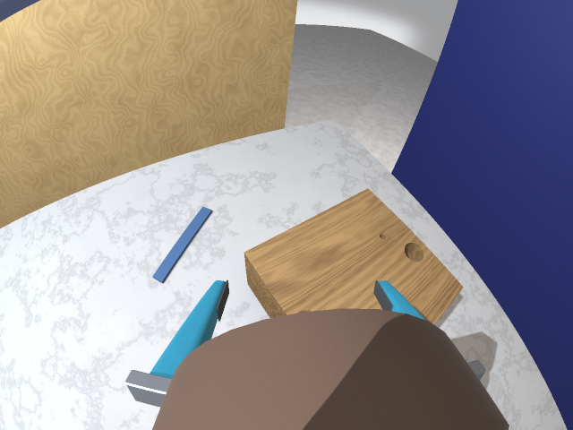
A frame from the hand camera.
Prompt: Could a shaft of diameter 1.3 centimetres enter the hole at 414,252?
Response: yes

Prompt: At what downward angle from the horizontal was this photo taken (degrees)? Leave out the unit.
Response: 51

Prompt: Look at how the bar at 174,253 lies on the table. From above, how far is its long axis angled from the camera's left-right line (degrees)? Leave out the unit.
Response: 69

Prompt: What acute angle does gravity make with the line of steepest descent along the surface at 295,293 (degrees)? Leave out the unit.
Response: 90

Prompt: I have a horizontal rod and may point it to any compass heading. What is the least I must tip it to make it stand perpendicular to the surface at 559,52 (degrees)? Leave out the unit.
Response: 0

